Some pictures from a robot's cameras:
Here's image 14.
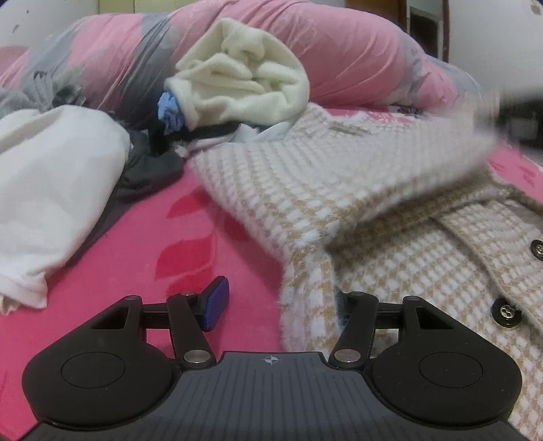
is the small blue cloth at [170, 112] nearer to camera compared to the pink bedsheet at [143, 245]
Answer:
no
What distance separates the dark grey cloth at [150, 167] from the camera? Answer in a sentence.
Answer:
Its depth is about 0.276 metres.
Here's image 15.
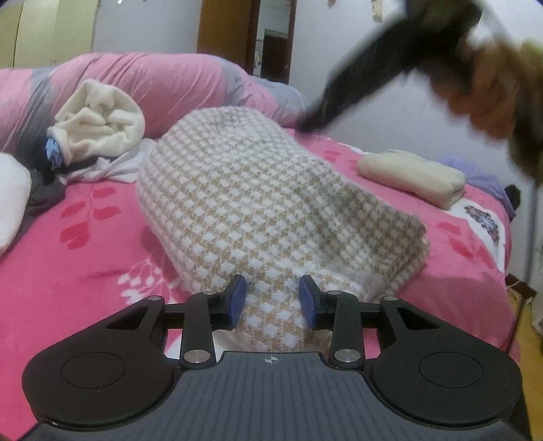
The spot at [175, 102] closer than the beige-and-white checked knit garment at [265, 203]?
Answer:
no
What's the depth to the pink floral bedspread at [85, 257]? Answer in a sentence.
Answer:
That's 0.226 metres.
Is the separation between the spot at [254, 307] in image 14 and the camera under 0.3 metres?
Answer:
yes
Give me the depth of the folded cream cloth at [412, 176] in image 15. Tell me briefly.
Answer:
About 0.470 metres from the camera.
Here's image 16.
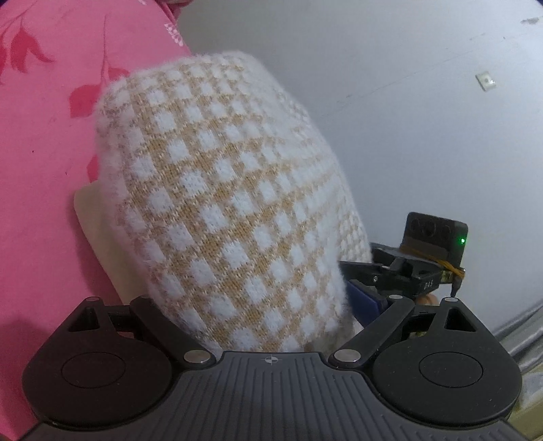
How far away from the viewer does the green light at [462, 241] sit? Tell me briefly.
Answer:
Roughly 0.245 metres.
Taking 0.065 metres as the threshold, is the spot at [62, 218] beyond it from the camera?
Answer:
yes
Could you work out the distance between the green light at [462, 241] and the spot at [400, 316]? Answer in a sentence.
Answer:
That's roughly 0.246 metres.
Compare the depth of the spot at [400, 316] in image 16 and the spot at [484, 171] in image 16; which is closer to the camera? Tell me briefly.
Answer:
Closer: the spot at [400, 316] in image 16
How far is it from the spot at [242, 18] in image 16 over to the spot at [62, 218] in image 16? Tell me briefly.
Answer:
About 1.336 metres.
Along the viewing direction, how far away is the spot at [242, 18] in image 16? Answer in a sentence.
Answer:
That's 0.966 metres.
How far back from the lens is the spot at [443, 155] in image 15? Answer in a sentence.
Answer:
Its depth is about 1.164 metres.
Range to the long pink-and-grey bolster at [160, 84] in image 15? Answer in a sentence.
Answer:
The depth is 0.563 metres.
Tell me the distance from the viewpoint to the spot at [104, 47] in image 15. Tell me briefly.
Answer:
Looks like 1.466 metres.
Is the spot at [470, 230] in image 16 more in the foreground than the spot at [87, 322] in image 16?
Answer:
no
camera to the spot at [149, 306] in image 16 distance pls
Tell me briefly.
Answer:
Estimated at 0.088 metres.
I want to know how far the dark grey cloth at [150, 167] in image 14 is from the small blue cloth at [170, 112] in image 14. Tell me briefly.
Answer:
Approximately 0.084 metres.
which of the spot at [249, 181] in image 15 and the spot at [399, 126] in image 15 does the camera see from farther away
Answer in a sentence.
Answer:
The more distant is the spot at [399, 126] in image 15.
